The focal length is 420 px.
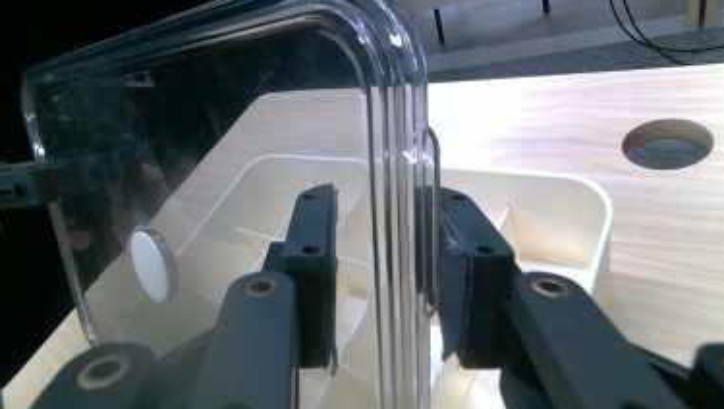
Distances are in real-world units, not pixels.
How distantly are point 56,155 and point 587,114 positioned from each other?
390 mm

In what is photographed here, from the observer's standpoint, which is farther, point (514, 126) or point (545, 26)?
point (545, 26)

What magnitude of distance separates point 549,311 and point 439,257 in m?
0.029

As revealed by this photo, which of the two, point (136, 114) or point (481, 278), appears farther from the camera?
point (136, 114)

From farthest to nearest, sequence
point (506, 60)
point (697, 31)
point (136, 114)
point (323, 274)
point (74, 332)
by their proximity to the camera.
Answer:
point (506, 60), point (697, 31), point (74, 332), point (136, 114), point (323, 274)

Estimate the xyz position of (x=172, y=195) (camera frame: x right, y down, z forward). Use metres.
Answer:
(-0.104, -0.005, 0.225)

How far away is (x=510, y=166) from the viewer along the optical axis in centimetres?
34.0

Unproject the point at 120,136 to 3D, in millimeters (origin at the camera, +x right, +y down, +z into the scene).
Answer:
(-139, -39, 233)

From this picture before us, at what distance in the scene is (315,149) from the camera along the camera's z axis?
0.163 meters

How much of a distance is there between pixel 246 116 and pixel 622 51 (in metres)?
1.433

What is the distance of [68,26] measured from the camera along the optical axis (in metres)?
1.010

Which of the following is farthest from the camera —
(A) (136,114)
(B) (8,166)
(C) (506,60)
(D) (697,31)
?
(C) (506,60)

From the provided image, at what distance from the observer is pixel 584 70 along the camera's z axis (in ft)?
4.232

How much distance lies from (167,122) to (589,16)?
1.624m

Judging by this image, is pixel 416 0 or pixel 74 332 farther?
pixel 416 0

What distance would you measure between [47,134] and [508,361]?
30.8 centimetres

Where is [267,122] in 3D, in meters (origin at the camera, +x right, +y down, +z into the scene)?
(-0.039, -0.034, 0.172)

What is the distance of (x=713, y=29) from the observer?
1171mm

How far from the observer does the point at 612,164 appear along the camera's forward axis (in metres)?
0.301

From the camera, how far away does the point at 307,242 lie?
0.080 metres

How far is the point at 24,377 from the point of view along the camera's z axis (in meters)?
0.460

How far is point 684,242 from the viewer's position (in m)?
0.249

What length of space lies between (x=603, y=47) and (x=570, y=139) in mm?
1226
